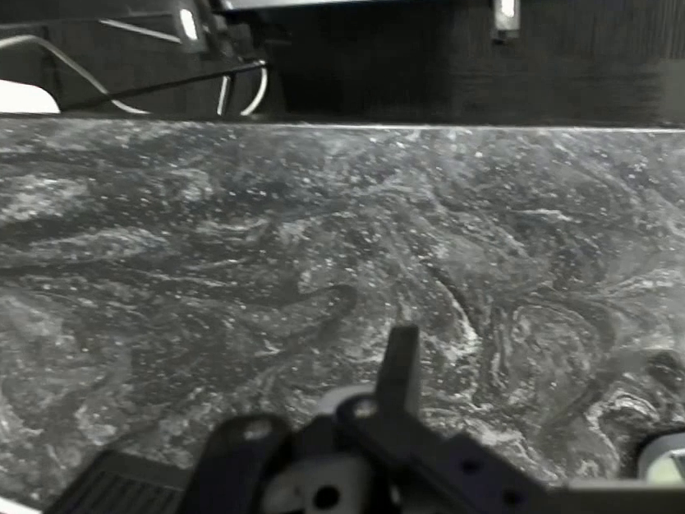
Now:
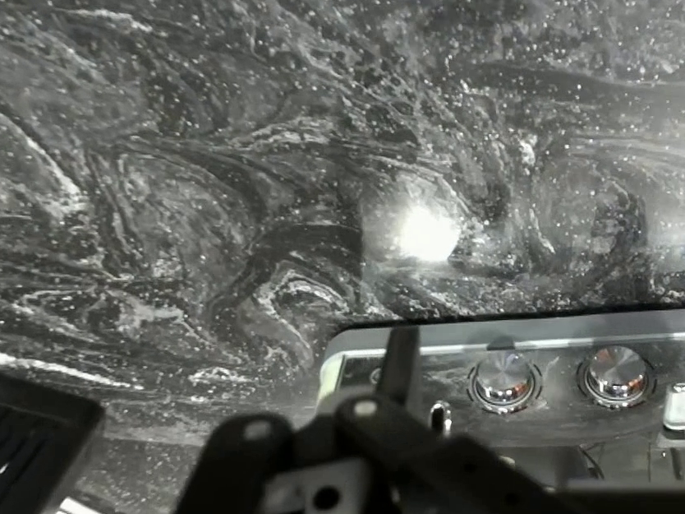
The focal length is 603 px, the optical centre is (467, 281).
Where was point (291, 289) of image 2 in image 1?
[617, 405]
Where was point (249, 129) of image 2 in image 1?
[618, 281]
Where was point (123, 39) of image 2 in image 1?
[549, 227]
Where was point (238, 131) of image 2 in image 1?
[610, 283]
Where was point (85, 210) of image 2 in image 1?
[475, 352]
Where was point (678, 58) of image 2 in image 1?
out of view
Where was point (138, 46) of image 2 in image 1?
[557, 230]
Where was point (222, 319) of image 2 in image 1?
[552, 438]
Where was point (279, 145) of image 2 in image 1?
[637, 290]
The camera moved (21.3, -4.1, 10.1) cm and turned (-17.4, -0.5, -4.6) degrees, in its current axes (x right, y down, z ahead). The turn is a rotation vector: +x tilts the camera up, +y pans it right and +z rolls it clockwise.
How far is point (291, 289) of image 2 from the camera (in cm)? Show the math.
Match in image 1: (617, 405)
Lens distortion: small
Corrected for the turn = (617, 405) rotated by (17.4, 0.5, 4.6) degrees = (617, 232)
Parallax in x = 617 - 291 = 326 px
Pixels from centre = 617 - 467 = 150 px
Depth = (focal length × move right - pixels from centre × move ahead) / parallax = (603 × 21.3 - 150 × 10.1) / 326 = (12843.9 - 1515) / 326 = 11328.9 / 326 = 34.8 cm
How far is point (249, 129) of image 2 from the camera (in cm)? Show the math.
Match in image 1: (618, 281)
Lens distortion: small
Corrected for the turn = (618, 281) rotated by (17.4, 0.5, 4.6) degrees = (638, 105)
Parallax in x = 638 - 249 = 389 px
Pixels from centre = 638 - 467 = 171 px
Depth = (focal length × move right - pixels from centre × move ahead) / parallax = (603 × 21.3 - 171 × 10.1) / 389 = (12843.9 - 1727.1) / 389 = 11116.8 / 389 = 28.6 cm
